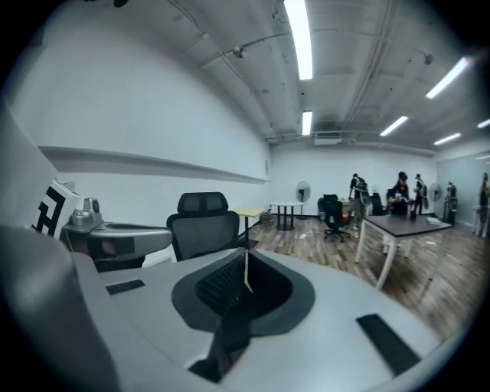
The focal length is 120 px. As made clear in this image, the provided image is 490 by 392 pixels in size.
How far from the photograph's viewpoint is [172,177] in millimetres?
1178

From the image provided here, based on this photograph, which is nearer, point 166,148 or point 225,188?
point 166,148

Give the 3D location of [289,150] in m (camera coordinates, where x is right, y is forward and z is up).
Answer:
(1.713, 4.260, 1.735)

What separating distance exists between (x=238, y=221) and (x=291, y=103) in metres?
2.97

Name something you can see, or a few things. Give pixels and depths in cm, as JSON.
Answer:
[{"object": "chair", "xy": [203, 226], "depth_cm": 75.6}]

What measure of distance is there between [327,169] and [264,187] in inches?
96.80

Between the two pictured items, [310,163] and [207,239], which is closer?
[207,239]

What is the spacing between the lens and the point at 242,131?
2.37m

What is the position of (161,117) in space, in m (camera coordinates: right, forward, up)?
(-0.840, 0.864, 0.749)

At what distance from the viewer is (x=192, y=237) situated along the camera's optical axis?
708 millimetres

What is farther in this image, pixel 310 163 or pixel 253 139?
pixel 310 163

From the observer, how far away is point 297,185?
419.7 cm

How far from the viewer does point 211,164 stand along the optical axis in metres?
1.55

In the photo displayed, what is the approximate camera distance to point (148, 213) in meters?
0.93

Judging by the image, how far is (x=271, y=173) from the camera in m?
4.58

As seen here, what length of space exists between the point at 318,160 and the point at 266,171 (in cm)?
205.2

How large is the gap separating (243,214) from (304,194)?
3011 millimetres

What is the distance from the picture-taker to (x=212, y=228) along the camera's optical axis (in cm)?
77.4
